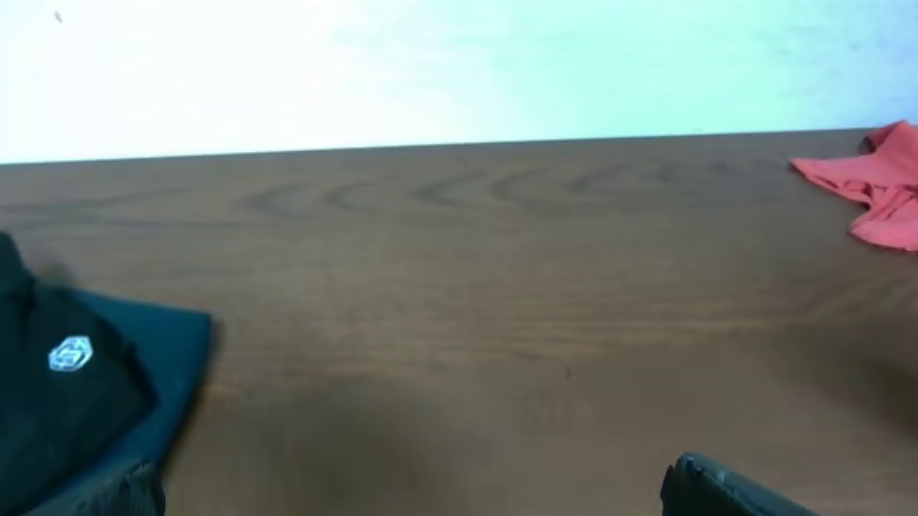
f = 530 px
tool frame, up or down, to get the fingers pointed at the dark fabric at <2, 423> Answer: Down
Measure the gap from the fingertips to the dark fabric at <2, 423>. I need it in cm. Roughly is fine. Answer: Roughly 31cm
